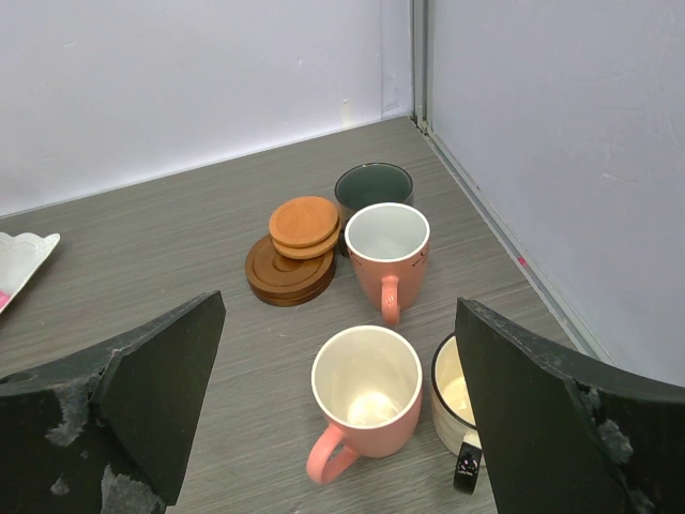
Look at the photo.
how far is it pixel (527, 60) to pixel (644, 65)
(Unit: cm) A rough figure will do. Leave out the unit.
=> 15
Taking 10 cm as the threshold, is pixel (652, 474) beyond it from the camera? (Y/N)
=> N
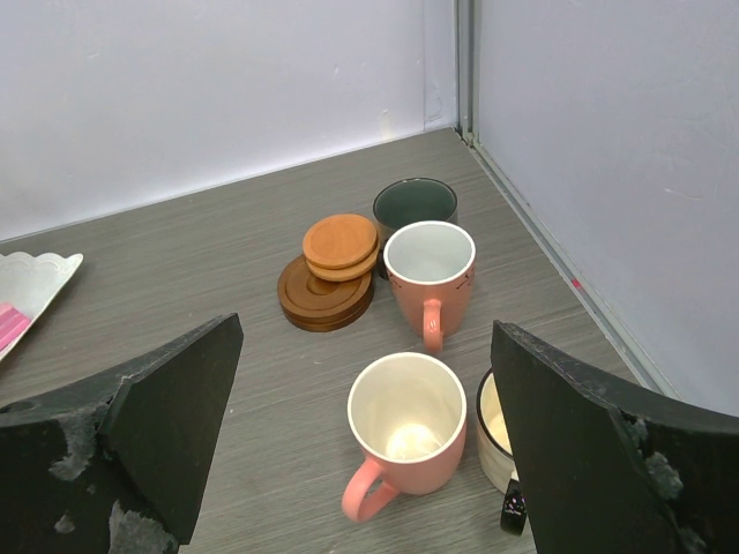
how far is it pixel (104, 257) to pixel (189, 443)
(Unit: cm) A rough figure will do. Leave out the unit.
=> 63
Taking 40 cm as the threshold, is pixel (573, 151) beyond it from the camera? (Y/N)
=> Y
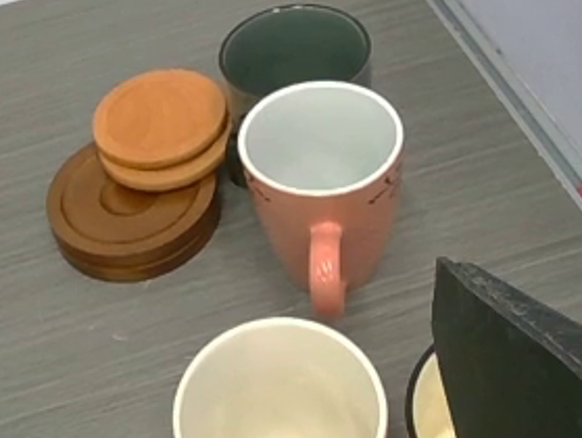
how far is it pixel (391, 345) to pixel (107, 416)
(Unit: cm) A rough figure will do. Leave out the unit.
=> 16
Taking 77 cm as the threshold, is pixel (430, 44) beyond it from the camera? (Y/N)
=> N
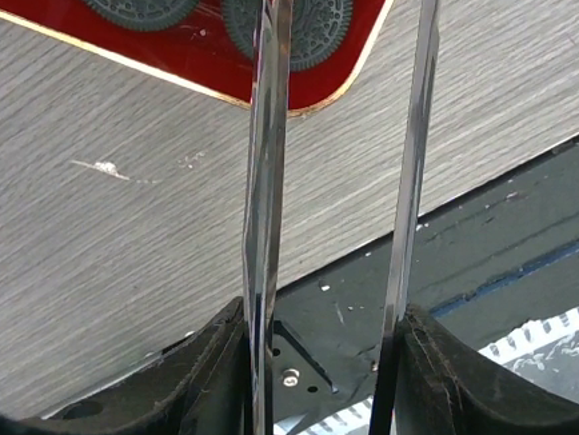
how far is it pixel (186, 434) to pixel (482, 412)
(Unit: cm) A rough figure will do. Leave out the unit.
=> 4
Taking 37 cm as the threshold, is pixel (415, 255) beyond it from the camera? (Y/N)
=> N
